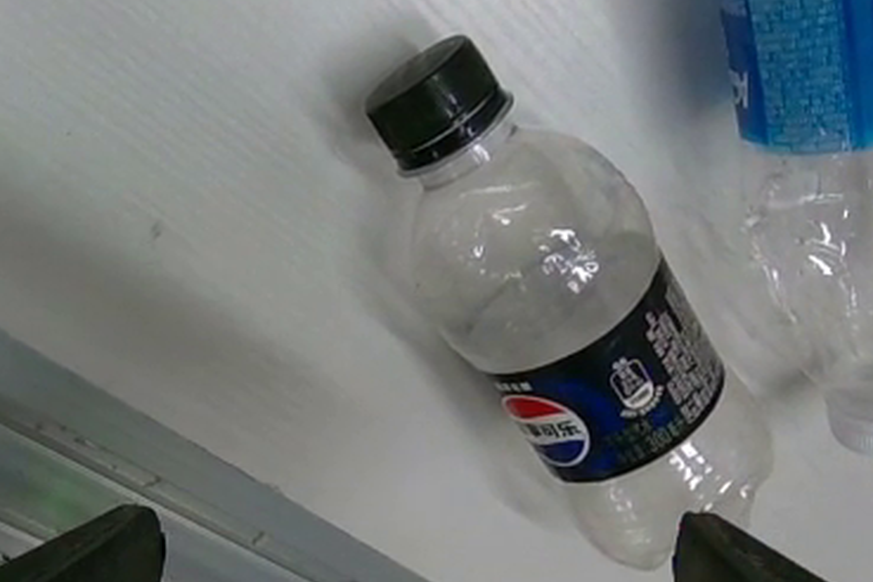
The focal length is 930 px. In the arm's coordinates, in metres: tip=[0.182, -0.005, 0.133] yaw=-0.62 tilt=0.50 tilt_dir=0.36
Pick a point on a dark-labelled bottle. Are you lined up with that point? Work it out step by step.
Dark-labelled bottle: at (571, 358)
Spot straight below the gripper: (299, 288)
Error right in the picture ≈ 0.058 m
Error up in the picture ≈ -0.005 m
Picture right, in the arm's axes = (cos(yaw), sin(yaw)) = (cos(-0.62), sin(-0.62)) = (0.814, -0.581)
Picture up, in the arm's axes = (-sin(yaw), cos(yaw)) = (0.581, 0.814)
Move = error right · picture right + error up · picture up = 0.058 · (0.814, -0.581) + (-0.005) · (0.581, 0.814) = (0.044, -0.038) m
Target = tip + move = (0.182, -0.005) + (0.044, -0.038) = (0.226, -0.043) m
Length of the move = √(0.044² + (-0.038)²) = 0.058 m
Lined up (within 0.02 m)? 0.058 ≥ 0.02, so no
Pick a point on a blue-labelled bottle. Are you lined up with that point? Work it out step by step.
Blue-labelled bottle: at (855, 86)
Spot straight below the gripper: (299, 288)
Error right in the picture ≈ 0.121 m
Error up in the picture ≈ 0.056 m
Picture right, in the arm's axes = (cos(yaw), sin(yaw)) = (cos(-0.62), sin(-0.62)) = (0.814, -0.581)
Picture up, in the arm's axes = (-sin(yaw), cos(yaw)) = (0.581, 0.814)
Move = error right · picture right + error up · picture up = 0.121 · (0.814, -0.581) + 0.056 · (0.581, 0.814) = (0.131, -0.025) m
Target = tip + move = (0.182, -0.005) + (0.131, -0.025) = (0.313, -0.030) m
Length of the move = √(0.131² + (-0.025)²) = 0.133 m
Lined up (within 0.02 m)? 0.133 ≥ 0.02, so no
